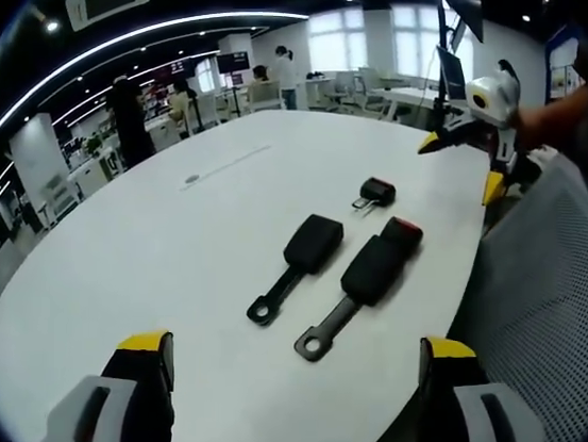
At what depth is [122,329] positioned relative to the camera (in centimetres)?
22.1

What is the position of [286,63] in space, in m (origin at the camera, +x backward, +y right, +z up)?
(-3.522, -0.142, 2.973)

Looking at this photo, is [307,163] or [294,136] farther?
[294,136]

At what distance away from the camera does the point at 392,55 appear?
3370 millimetres

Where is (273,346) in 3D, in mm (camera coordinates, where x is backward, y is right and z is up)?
(-203, -21, -127)

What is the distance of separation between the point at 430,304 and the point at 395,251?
75 millimetres

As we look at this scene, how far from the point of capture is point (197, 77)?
4606 millimetres

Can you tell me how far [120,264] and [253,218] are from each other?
0.269 metres

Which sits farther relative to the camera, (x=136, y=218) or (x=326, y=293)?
(x=136, y=218)

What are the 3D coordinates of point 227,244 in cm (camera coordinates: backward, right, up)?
(-32.8, -10.1, -3.5)

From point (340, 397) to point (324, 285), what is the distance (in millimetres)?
129

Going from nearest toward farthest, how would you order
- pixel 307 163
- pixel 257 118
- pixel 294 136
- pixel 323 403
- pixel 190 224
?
pixel 323 403 < pixel 190 224 < pixel 307 163 < pixel 294 136 < pixel 257 118

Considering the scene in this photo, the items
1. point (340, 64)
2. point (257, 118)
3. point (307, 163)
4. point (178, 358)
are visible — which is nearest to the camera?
point (178, 358)

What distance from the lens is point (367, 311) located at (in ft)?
0.721

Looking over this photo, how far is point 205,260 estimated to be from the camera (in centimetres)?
30.8

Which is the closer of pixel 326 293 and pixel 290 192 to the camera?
pixel 326 293

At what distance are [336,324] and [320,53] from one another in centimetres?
565.0

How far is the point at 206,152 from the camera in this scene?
675 millimetres

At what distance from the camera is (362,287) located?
21.9 centimetres

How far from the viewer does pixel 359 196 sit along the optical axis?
1.248ft

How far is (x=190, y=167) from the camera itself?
594 mm

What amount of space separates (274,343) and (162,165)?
71.5 centimetres

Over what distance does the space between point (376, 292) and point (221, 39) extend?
23.428ft
